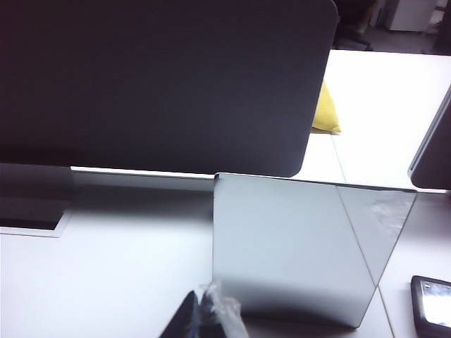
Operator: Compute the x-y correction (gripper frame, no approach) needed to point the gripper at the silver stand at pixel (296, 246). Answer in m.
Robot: right 0.078 m; down 0.174 m
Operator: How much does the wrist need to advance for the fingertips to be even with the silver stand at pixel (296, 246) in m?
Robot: 0.192 m
